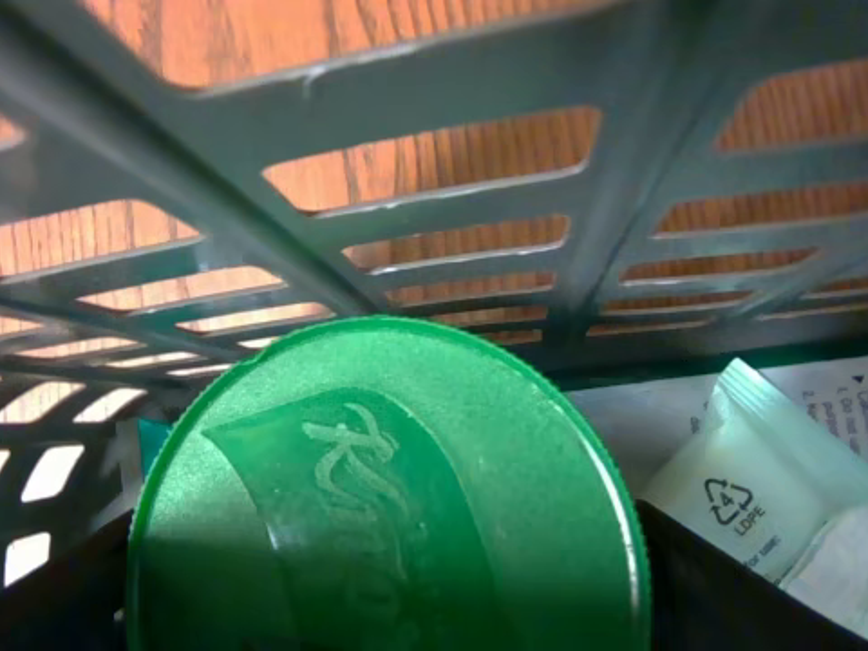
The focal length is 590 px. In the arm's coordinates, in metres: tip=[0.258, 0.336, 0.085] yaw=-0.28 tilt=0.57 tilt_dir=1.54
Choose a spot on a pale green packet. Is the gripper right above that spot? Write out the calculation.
Pale green packet: at (762, 485)
Spot straight below the gripper: (385, 533)
Gap right in the picture: about 0.074 m
Gap up in the picture: about 0.003 m
Picture right, in the arm's axes = (cos(yaw), sin(yaw)) = (cos(-0.28), sin(-0.28)) = (0.961, -0.276)
Picture up, in the arm's axes = (-sin(yaw), cos(yaw)) = (0.276, 0.961)
Move = gap right * picture right + gap up * picture up = 0.074 * (0.961, -0.276) + 0.003 * (0.276, 0.961) = (0.072, -0.018) m
New position = tip + move = (0.258, 0.336) + (0.072, -0.018) = (0.330, 0.318) m
Length of the move = sqrt(0.072^2 + (-0.018)^2) = 0.074 m
Lined up (within 0.02 m)? 0.074 >= 0.02, so no
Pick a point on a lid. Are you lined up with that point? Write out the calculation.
Lid: at (384, 509)
Spot straight below the gripper: (385, 533)
Gap right in the picture: about 0.003 m
Gap up in the picture: about 0.008 m
Picture right, in the arm's axes = (cos(yaw), sin(yaw)) = (cos(-0.28), sin(-0.28)) = (0.961, -0.276)
Picture up, in the arm's axes = (-sin(yaw), cos(yaw)) = (0.276, 0.961)
Move = gap right * picture right + gap up * picture up = 0.003 * (0.961, -0.276) + 0.008 * (0.276, 0.961) = (0.005, 0.007) m
New position = tip + move = (0.258, 0.336) + (0.005, 0.007) = (0.263, 0.343) m
Length of the move = sqrt(0.005^2 + 0.007^2) = 0.009 m
Lined up (within 0.02 m)? 0.009 < 0.02, so yes
